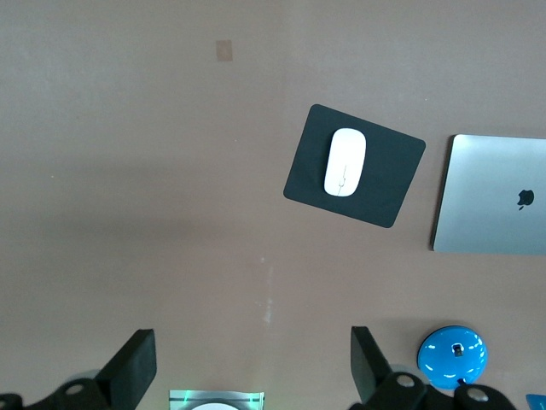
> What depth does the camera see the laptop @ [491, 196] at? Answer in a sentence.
The laptop @ [491, 196] appears at a camera distance of 579 millimeters.
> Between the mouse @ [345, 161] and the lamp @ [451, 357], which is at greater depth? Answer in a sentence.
Of the mouse @ [345, 161] and the lamp @ [451, 357], the one sitting further away is the lamp.
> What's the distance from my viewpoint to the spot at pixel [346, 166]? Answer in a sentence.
The camera's distance to the spot at pixel [346, 166] comes out to 540 millimeters.
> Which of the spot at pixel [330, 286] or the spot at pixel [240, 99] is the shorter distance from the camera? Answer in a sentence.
Between the spot at pixel [330, 286] and the spot at pixel [240, 99], the lens is nearest to the spot at pixel [240, 99].
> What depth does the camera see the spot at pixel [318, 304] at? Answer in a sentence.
Measured from the camera, the spot at pixel [318, 304] is 630 millimeters away.
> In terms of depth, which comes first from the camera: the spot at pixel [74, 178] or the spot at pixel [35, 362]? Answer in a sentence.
Measured from the camera, the closer of the spot at pixel [74, 178] and the spot at pixel [35, 362] is the spot at pixel [74, 178].
